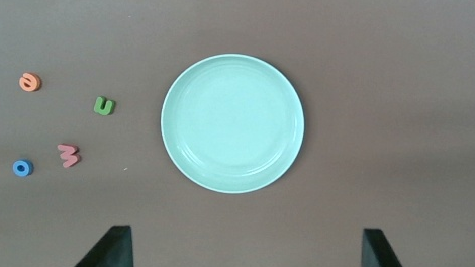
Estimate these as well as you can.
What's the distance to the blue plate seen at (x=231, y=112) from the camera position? Around 56.0 cm.
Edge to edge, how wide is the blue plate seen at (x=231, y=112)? Around 19.8 cm.
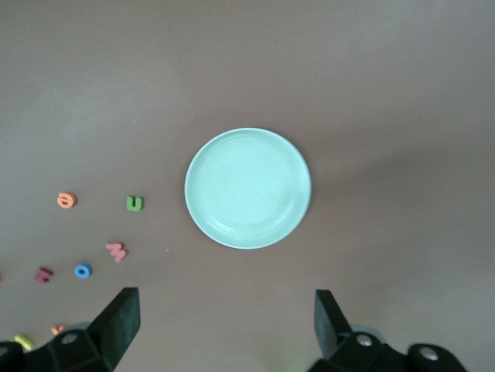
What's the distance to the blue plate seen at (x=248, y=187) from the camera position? Around 49.3 cm.
